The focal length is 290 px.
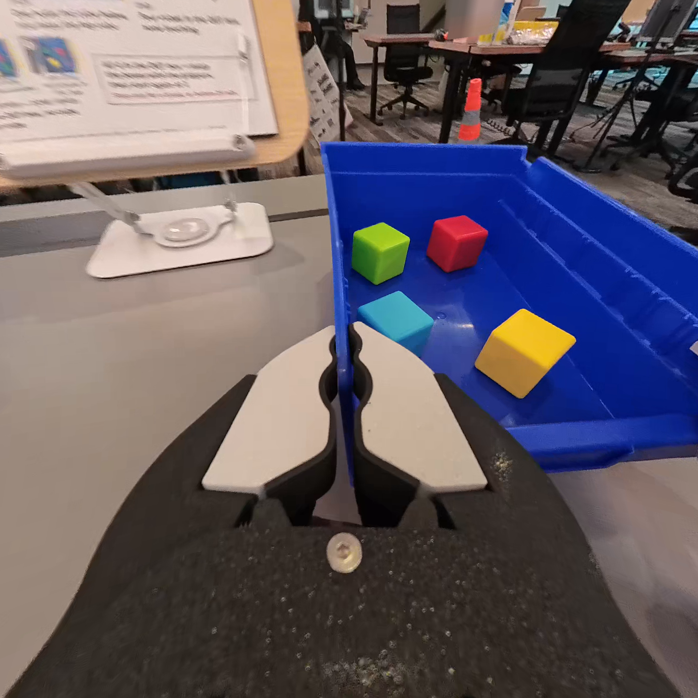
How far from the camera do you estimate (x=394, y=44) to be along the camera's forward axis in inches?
129.69

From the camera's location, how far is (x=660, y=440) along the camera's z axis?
0.14 meters

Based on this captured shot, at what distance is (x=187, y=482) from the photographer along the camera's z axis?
0.209ft

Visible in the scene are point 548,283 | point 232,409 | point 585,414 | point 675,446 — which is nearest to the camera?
point 232,409

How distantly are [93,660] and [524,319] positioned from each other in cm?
24.1

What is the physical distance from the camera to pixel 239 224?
0.44 m

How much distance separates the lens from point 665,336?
176 millimetres

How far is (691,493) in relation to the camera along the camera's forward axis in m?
0.20

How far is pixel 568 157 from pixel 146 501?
3892mm

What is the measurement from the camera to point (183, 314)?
31.3 cm

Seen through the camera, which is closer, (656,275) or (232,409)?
(232,409)

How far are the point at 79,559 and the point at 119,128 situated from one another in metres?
0.33

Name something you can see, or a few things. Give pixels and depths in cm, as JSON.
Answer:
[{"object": "blue bin", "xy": [604, 241], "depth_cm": 21.2}, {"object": "document stand", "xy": [181, 241], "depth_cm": 39.5}]

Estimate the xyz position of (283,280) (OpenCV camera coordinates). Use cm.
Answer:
(-7.9, -8.3, 35.4)

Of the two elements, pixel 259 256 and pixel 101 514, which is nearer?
pixel 101 514

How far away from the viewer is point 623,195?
220.9 centimetres

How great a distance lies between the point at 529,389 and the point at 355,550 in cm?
19.5

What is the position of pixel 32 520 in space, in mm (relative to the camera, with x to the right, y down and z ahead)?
(-200, 108, 185)
